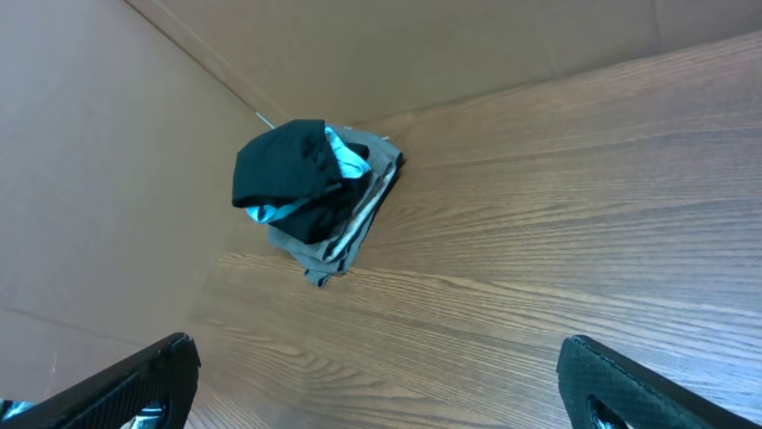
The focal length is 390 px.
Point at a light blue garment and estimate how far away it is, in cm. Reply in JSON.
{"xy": [353, 166], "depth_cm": 68.9}
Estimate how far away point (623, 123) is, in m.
0.529
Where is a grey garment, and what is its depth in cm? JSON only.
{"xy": [326, 256], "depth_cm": 69.0}
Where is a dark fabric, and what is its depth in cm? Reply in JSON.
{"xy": [287, 165], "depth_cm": 66.5}
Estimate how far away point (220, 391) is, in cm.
72.4
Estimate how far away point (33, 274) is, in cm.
72.0
